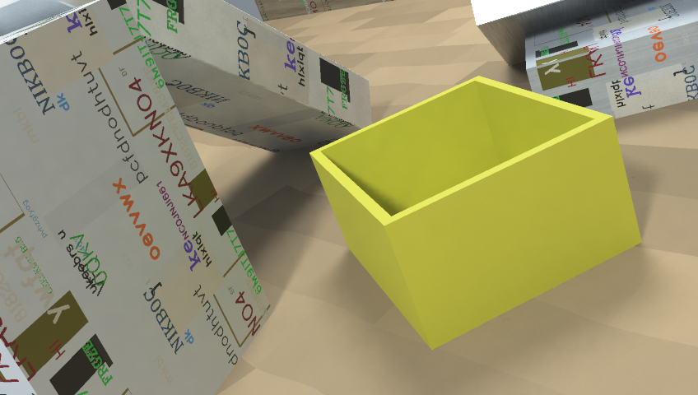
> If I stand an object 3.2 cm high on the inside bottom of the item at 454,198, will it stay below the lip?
Yes.
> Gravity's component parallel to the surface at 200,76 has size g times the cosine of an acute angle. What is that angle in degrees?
54 deg.
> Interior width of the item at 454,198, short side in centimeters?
7.7 cm.
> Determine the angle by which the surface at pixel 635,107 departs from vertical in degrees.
0 deg.
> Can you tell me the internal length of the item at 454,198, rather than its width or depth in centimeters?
9.1 cm.
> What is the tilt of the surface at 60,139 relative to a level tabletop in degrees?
90 deg.
